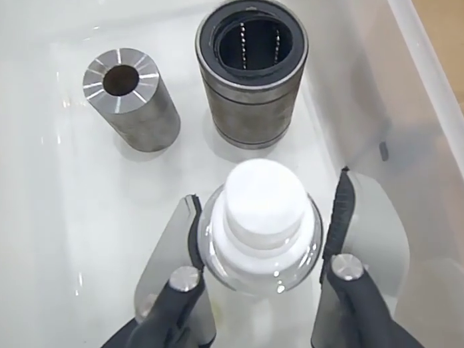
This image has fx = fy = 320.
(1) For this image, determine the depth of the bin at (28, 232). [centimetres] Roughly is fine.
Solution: About 18 centimetres.
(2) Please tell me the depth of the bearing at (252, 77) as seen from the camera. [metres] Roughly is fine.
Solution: About 0.14 metres.
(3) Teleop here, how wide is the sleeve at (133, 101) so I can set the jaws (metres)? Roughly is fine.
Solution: About 0.04 metres.
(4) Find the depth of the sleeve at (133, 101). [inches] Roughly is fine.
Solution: About 6 inches.
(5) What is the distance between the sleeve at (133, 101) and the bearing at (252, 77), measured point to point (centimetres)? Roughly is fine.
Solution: About 6 centimetres.
